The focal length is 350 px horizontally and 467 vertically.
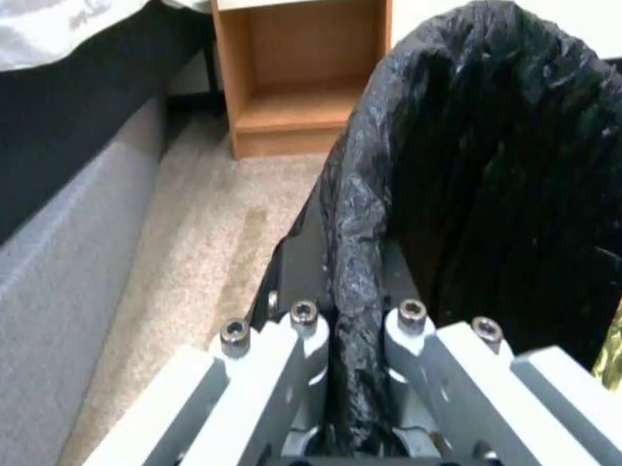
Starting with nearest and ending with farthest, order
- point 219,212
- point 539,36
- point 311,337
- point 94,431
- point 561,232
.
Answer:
point 311,337 < point 539,36 < point 561,232 < point 94,431 < point 219,212

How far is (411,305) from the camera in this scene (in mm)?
93

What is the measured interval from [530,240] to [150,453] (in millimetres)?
225

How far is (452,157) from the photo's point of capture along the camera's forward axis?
0.180 m

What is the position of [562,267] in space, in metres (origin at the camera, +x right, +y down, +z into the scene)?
(0.154, 0.016, 0.212)

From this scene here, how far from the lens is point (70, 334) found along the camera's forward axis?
16.72 inches

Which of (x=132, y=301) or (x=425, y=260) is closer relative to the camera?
(x=425, y=260)

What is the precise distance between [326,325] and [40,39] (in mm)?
407

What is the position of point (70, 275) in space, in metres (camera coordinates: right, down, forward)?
(-0.310, 0.041, 0.432)

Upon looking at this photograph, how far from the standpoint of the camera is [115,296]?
1.792 ft

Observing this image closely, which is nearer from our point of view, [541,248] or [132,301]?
[541,248]

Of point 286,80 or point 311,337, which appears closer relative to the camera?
point 311,337

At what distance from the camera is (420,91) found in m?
0.133

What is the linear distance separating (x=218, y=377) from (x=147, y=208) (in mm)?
757

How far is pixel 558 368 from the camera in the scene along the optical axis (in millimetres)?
74

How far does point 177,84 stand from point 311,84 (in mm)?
449

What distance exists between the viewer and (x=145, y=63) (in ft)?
2.067

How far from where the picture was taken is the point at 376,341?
92 mm

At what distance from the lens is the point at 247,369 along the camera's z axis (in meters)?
0.076

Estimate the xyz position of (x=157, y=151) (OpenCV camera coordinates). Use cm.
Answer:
(-40.4, -16.1, 89.1)

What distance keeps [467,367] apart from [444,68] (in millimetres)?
99

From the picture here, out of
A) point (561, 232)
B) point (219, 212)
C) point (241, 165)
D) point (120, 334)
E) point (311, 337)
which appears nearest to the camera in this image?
point (311, 337)

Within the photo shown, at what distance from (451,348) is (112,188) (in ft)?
1.986
